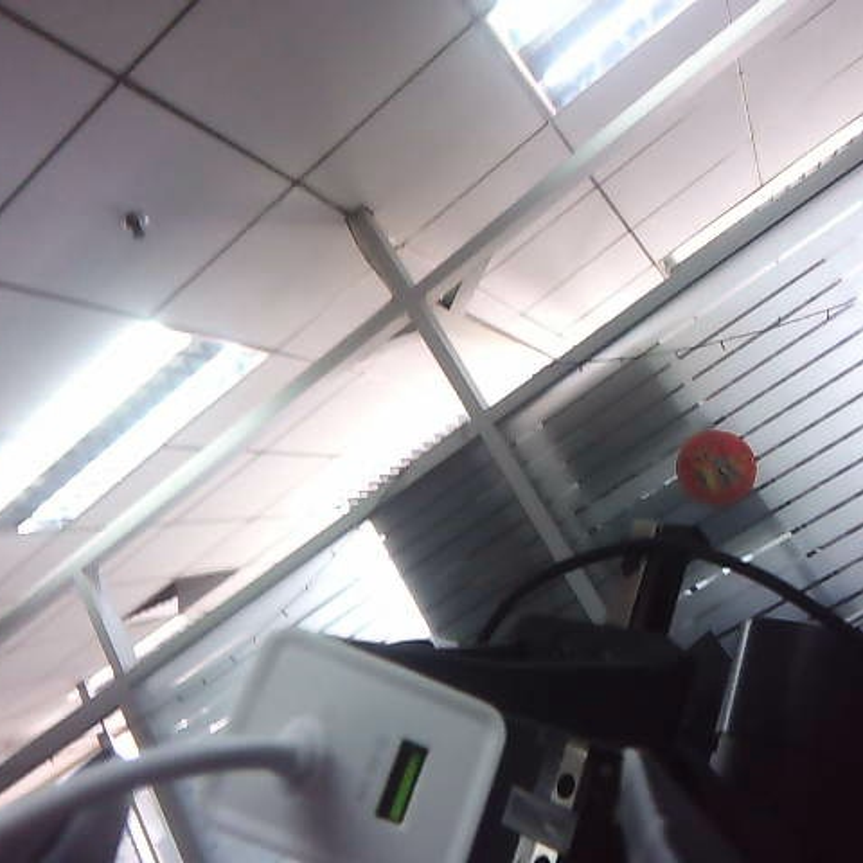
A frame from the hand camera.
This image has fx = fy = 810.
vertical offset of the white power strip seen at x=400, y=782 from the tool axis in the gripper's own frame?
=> 3.0 cm down
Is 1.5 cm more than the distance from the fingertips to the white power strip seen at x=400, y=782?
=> no
